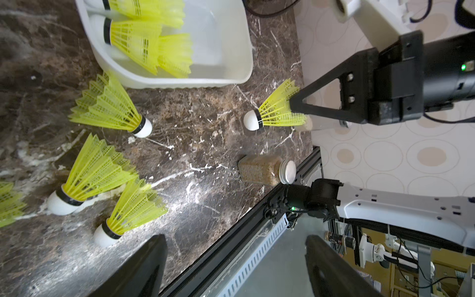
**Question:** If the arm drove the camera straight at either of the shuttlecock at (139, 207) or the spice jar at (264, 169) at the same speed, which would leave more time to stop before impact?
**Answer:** the spice jar

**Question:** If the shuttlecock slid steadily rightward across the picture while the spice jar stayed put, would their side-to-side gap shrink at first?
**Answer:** yes

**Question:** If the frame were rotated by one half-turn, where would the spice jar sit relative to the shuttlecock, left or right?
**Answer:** left

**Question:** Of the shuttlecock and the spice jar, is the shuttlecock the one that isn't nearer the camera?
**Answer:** no

